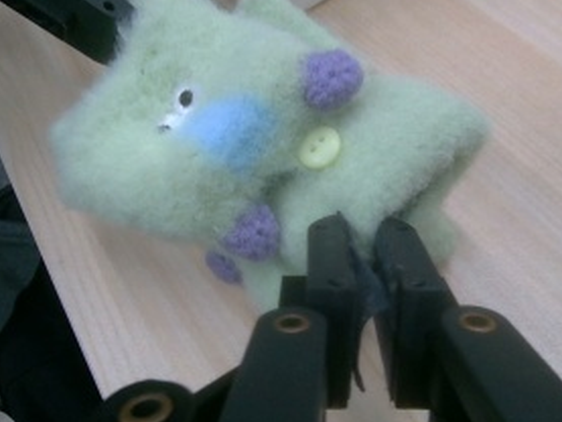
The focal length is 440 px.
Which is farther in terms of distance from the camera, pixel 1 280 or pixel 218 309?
pixel 1 280

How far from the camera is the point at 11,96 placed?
21.2cm

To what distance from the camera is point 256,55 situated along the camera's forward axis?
11.1 centimetres

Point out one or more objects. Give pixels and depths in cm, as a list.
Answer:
- toy (222,151): 10.9 cm

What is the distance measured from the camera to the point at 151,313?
14.8 centimetres

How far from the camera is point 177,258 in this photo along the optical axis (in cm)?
15.4

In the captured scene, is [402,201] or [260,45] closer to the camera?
[402,201]

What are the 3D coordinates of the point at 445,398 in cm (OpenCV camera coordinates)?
(2.5, 2.9, 6.6)

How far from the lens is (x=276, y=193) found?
0.325ft

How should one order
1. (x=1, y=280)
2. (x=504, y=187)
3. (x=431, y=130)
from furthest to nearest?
1. (x=1, y=280)
2. (x=504, y=187)
3. (x=431, y=130)

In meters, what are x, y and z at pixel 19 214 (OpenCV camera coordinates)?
(-0.163, 0.002, 0.288)

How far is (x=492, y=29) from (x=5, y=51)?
0.224 meters

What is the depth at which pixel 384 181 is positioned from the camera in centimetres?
8.6

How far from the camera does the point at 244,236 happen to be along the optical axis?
98mm

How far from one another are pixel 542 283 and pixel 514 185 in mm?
32

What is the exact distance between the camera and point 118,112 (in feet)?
0.393

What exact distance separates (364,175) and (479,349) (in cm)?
4.1

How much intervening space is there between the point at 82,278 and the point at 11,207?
173 millimetres
